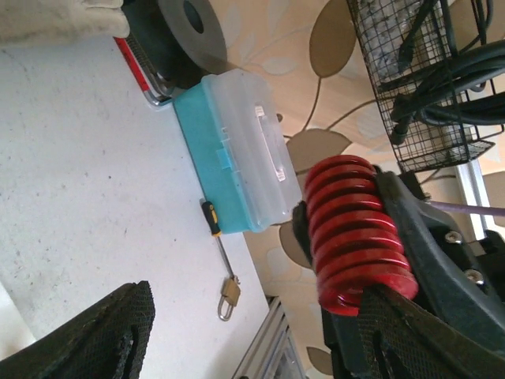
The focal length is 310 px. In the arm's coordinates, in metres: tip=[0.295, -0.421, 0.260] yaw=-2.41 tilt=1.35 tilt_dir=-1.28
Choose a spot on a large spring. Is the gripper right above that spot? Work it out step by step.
Large spring: pixel (357, 248)
Where the gripper would land: (259, 301)
Gap right in the image ≈ 0.002 m
Gap up in the image ≈ 0.011 m
Image right, in the arm's axes = (cos(yaw), sin(yaw)) = (cos(-2.41), sin(-2.41)) = (-0.744, -0.668)
Image up, in the arm's axes = (-sin(yaw), cos(yaw)) = (0.668, -0.744)
Move = gap right × image right + gap up × image up = 0.002 × (-0.744, -0.668) + 0.011 × (0.668, -0.744) = (0.006, -0.010) m
Goal = tip + move = (0.295, -0.421) + (0.006, -0.010) = (0.301, -0.431) m
Length of the move = √(0.006² + (-0.010)²) = 0.012 m
Lined up (within 0.02 m)? 0.012 < 0.02, so yes
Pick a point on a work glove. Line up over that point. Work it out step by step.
Work glove: pixel (30, 23)
Where the gripper would land: (259, 301)
Gap right in the image ≈ -0.072 m
Gap up in the image ≈ 0.278 m
Image right, in the arm's axes = (cos(yaw), sin(yaw)) = (cos(-2.41), sin(-2.41)) = (-0.744, -0.668)
Image up, in the arm's axes = (-sin(yaw), cos(yaw)) = (0.668, -0.744)
Move = gap right × image right + gap up × image up = -0.072 × (-0.744, -0.668) + 0.278 × (0.668, -0.744) = (0.239, -0.159) m
Goal = tip + move = (0.295, -0.421) + (0.239, -0.159) = (0.534, -0.580) m
Length of the move = √(0.239² + (-0.159)²) = 0.287 m
Lined up before the move (within 0.02 m)? 0.287 ≥ 0.02, so no
